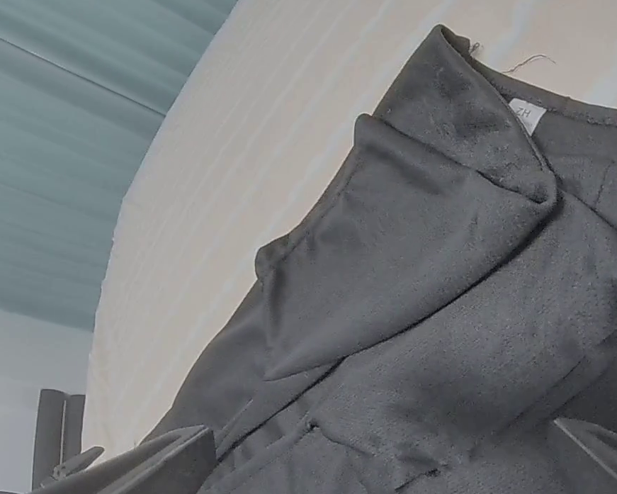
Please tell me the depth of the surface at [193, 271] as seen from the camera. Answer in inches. 17.8
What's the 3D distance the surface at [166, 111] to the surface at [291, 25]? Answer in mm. 1301
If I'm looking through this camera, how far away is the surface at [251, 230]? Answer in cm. 34.5
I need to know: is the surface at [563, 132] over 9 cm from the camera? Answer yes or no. yes
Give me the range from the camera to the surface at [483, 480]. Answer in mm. 101
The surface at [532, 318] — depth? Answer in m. 0.105
